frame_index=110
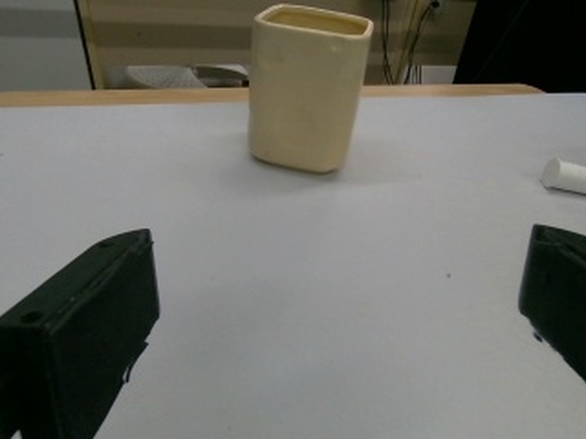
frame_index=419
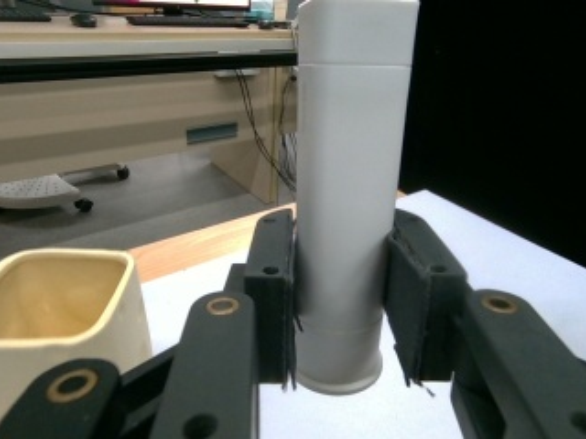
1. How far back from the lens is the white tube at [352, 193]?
8.5cm.
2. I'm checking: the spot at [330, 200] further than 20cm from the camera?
Nope.
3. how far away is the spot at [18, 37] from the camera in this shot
104.0cm.
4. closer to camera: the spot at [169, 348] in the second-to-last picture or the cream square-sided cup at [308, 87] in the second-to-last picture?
The spot at [169, 348] in the second-to-last picture.
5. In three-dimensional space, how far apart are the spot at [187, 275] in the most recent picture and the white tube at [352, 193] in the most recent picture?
35.4cm.
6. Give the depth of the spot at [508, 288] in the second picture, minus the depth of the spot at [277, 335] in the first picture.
22.1cm.
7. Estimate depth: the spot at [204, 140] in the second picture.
151.4cm.
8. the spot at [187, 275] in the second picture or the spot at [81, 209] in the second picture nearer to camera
The spot at [187, 275] in the second picture.
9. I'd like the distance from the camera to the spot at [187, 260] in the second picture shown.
45.4cm.
